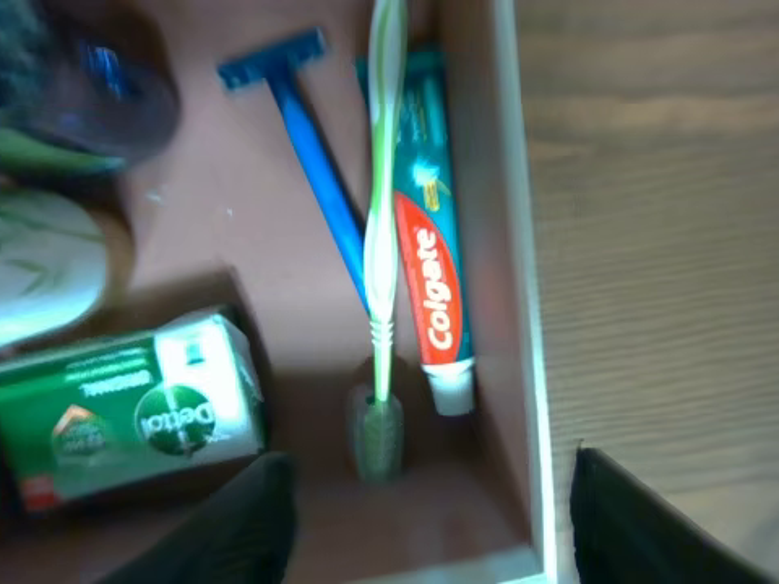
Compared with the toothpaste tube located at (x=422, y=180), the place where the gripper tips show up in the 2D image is lower.
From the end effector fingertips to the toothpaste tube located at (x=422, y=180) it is 128 mm.
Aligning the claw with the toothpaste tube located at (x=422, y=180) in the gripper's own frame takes 1 mm right and 23 mm up.
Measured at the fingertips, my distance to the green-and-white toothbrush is 118 mm.
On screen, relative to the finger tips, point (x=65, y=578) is lower.
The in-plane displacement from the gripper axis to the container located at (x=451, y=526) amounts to 11 mm right and 75 mm down.
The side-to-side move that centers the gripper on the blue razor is 56 mm left.
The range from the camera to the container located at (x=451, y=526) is 176 mm.
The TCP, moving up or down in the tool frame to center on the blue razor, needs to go 62 mm up.
